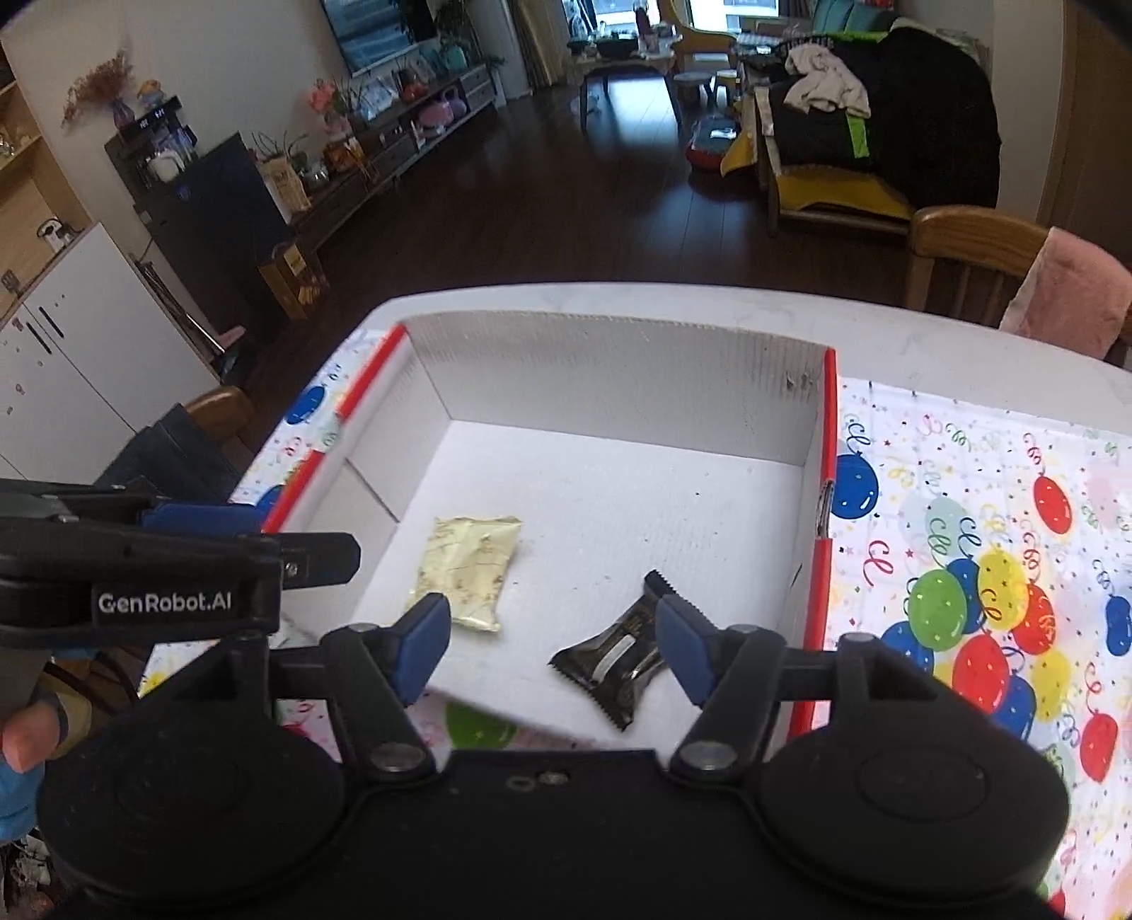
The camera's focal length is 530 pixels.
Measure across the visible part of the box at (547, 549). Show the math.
True size ≈ 24.0 cm
Opposite edges: (530, 725), (571, 315)
Apparent size = √((571 − 530)² + (725 − 315)²) = 412 px
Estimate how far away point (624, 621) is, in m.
0.273
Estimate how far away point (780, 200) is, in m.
1.530
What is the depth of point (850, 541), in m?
0.293
